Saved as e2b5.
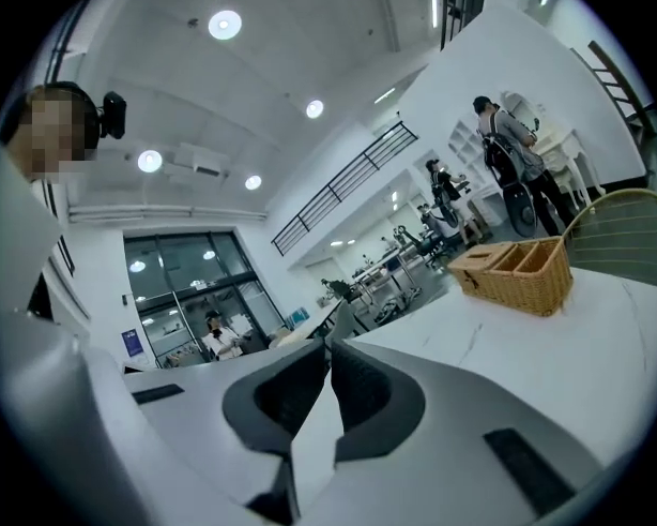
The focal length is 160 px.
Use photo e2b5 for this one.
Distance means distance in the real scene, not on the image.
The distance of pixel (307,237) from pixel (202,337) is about 427 centimeters.
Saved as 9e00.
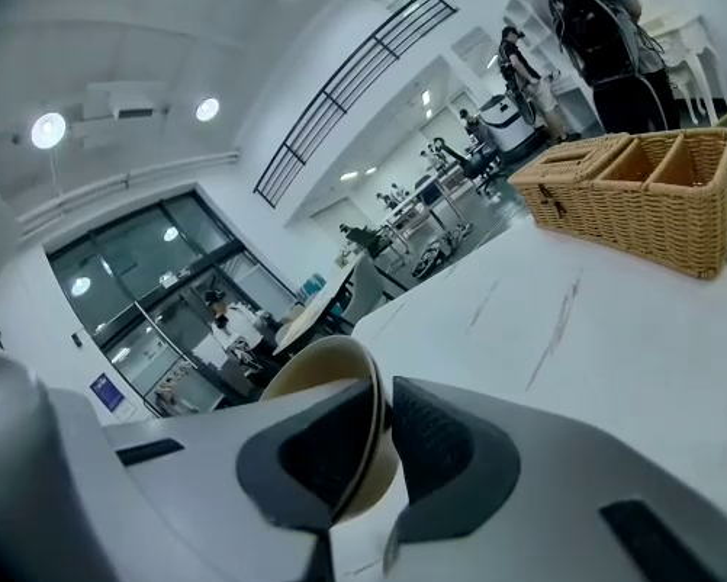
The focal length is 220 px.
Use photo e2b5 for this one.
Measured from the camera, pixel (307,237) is 560 centimeters away.
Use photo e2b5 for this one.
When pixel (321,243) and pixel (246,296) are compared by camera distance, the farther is pixel (321,243).
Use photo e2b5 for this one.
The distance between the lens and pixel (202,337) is 292 centimeters.
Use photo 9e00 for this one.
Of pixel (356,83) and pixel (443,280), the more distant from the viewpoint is pixel (356,83).
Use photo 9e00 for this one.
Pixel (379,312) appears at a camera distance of 56 centimeters.
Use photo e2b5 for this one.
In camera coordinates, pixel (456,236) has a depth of 299 centimeters.
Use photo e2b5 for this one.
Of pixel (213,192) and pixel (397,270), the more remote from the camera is pixel (213,192).
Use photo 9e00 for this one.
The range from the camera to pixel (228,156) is 476 centimeters.
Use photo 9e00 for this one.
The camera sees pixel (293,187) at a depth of 499 centimeters.
